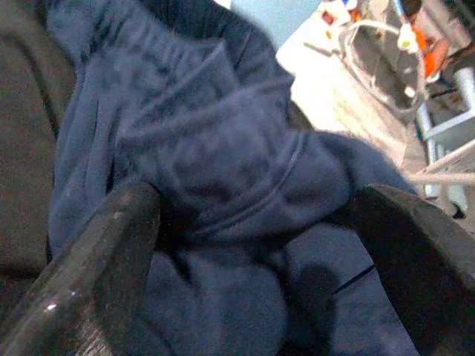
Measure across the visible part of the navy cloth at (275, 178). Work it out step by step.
Real size ≈ 12.8 cm
Endpoints: (55, 178), (401, 178)
Apparent size = 401 - 55 = 346 px
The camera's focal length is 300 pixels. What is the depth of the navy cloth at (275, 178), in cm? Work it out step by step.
Depth = focal length × real size / apparent size = 300 × 12.8 / 346 = 11.1 cm
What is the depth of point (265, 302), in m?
0.114
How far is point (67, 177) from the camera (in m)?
0.104
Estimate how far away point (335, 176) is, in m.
0.116
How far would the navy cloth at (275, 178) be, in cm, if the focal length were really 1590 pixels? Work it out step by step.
Depth = focal length × real size / apparent size = 1590 × 12.8 / 346 = 58.8 cm
